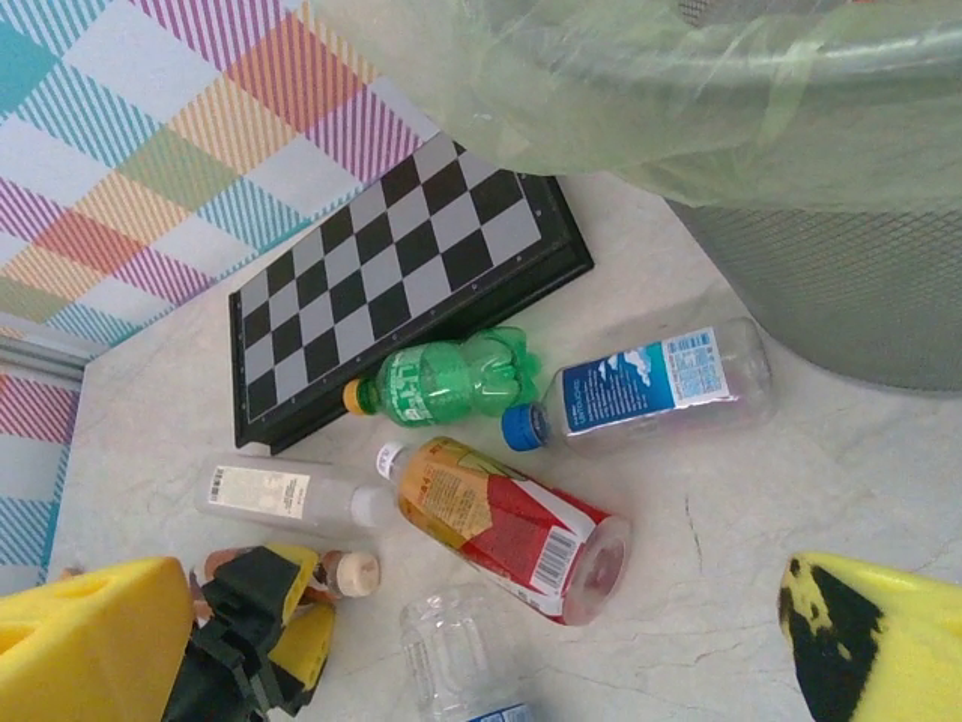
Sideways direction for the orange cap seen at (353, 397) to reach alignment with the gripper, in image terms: right.
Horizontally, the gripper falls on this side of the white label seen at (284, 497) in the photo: right
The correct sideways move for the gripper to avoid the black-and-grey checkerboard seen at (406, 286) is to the right.
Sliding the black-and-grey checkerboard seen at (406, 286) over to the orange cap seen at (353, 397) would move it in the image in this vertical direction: down.
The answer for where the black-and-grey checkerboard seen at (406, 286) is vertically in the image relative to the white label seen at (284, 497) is up.
